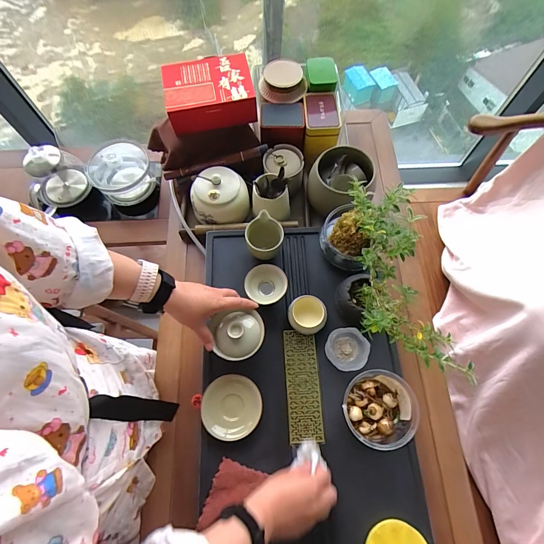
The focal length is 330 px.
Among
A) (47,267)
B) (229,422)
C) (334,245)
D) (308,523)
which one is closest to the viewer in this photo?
(47,267)

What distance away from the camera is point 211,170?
0.743 meters

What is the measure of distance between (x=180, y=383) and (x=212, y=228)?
329mm

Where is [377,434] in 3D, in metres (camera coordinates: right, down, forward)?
(0.180, 0.276, 0.563)

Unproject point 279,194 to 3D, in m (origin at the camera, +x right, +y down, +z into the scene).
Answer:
(0.016, -0.161, 0.686)

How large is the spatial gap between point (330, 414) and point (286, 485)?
0.148 m

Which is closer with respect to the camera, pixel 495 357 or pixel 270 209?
pixel 270 209

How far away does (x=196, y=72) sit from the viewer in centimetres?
69.6

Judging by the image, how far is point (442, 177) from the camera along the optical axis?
1605mm

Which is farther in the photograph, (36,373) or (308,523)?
(308,523)

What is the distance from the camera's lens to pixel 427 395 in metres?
0.631

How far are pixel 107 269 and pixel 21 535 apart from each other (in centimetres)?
28.3

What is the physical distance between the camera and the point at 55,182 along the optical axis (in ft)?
2.885

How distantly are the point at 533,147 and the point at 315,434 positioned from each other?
0.953 meters

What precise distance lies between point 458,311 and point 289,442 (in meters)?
0.669

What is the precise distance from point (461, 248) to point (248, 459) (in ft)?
2.872

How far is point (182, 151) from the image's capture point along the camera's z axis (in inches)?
28.76

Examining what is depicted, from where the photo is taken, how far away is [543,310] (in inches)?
27.40

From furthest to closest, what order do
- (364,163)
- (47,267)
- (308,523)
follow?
(364,163) > (308,523) > (47,267)

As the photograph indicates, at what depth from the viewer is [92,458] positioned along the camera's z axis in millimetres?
359

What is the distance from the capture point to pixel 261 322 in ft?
1.966

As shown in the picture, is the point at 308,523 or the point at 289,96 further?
the point at 289,96

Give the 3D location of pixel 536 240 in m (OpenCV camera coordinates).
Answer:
(0.682, -0.080, 0.854)
